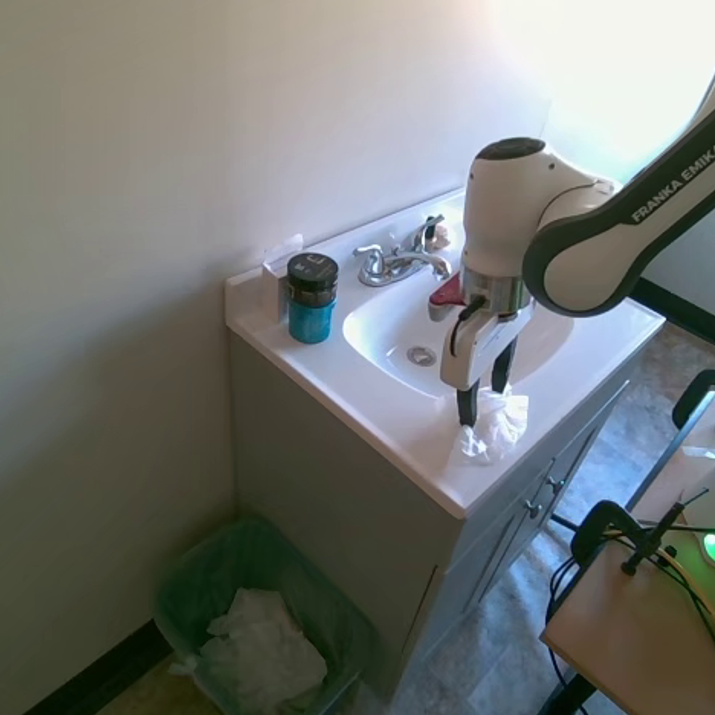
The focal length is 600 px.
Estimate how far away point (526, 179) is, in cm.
58.9
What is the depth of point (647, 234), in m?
0.506
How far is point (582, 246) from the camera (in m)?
0.521
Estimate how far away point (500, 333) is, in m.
0.717
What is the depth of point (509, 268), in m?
0.644
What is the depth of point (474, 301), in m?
0.675
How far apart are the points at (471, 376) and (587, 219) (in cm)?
22.7
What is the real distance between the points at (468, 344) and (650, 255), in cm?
20.5
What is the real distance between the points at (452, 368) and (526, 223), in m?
0.174
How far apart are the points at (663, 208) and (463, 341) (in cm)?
23.8
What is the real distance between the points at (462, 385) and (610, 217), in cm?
24.7
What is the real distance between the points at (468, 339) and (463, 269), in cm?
8.4
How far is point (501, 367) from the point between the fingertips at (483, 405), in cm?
5.7
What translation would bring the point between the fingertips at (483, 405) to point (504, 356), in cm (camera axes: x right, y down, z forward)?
2.6, -6.6, -1.2
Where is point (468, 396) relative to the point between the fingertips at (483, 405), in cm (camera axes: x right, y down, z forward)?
-3.2, -1.6, -7.3
